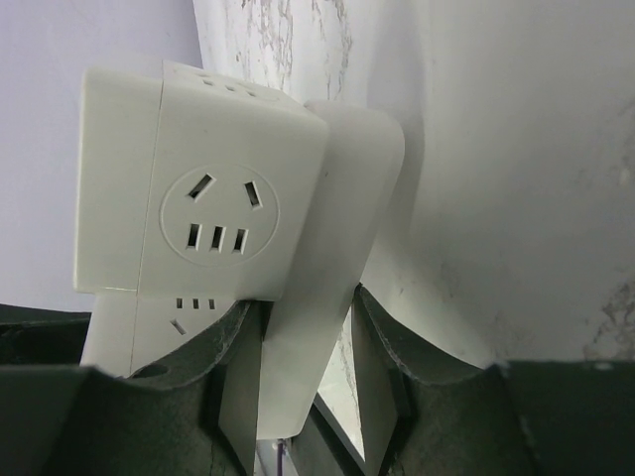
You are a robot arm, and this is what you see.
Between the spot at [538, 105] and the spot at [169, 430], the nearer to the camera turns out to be the spot at [169, 430].
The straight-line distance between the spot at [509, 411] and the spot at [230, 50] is 43 cm.
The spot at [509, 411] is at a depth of 4 cm.
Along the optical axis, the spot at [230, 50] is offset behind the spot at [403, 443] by 33 cm.
